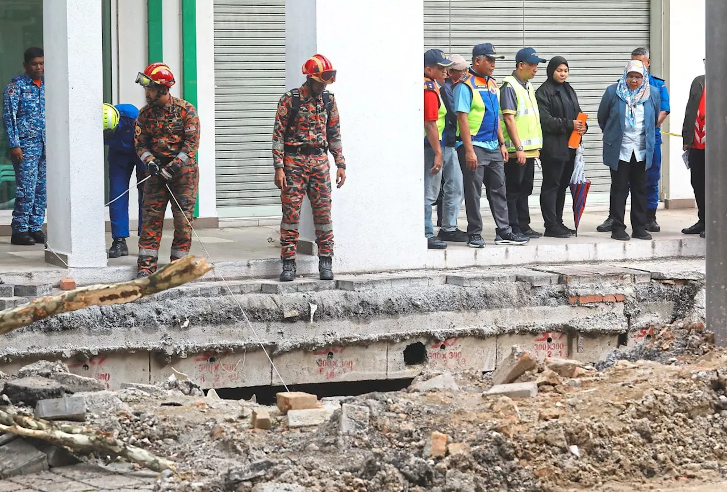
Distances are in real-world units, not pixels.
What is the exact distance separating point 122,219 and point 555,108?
4827mm

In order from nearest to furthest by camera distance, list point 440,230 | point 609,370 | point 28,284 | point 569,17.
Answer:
point 609,370 → point 28,284 → point 440,230 → point 569,17

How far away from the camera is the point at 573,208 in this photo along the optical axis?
2355cm

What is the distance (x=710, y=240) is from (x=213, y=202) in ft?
39.3

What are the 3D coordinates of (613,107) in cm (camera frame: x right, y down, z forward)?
(255, -141, 2316)

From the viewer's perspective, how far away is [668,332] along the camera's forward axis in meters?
15.5

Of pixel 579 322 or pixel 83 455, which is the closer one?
pixel 83 455

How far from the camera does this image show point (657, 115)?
77.2 ft

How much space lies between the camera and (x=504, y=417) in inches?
468

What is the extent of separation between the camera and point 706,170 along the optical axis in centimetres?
1484

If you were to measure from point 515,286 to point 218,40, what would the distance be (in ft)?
25.7

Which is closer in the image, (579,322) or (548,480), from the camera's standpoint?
(548,480)

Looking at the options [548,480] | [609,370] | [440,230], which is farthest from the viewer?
[440,230]

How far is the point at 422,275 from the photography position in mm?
19516

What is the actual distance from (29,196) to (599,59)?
1066cm

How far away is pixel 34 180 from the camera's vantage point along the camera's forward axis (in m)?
21.9

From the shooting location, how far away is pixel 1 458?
11.0 metres

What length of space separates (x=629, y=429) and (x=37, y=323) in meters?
5.77

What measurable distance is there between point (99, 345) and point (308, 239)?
4143mm

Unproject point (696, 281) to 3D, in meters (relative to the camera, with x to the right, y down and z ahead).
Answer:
(2.97, 0.31, 20.27)

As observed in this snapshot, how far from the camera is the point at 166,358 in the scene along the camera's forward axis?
1689cm

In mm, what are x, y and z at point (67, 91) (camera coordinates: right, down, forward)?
(-2422, -1268, 18562)

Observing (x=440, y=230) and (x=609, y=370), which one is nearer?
(x=609, y=370)
